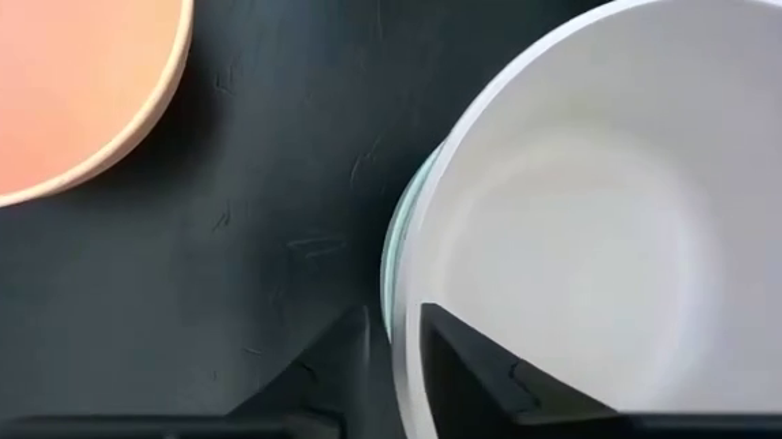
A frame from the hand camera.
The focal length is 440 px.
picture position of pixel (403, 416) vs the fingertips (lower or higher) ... Lower.
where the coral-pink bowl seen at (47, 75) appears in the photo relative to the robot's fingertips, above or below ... Above.
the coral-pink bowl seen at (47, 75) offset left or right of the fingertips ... 15 centimetres left.
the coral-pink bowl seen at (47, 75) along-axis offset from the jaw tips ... 11 centimetres.
